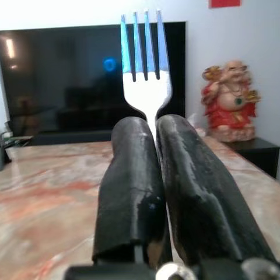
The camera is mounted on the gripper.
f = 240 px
**Please report the distance between the lens and the fork at x=147, y=90. Use millimetres.**
110

**Is the spot at x=32, y=254 nearer to the point the photo was taken from than the spot at x=129, y=49?**
no

**How much distance lies between the spot at x=43, y=236 and the fork at x=147, y=90, point to point (millimetres)?**
334

**Looking at this photo, is the spot at x=43, y=236 or the spot at x=64, y=266 farther from where the picture was taken?**
spot at x=43, y=236

**Please report the distance between the lens and the spot at x=60, y=192. Use millimetres.**
485

**How much further from the lens than the spot at x=42, y=175 is the spot at x=77, y=145 (millimetres)?**
267

**Find the distance between the spot at x=77, y=145 and the spot at x=60, y=192. Use millimetres.**
381

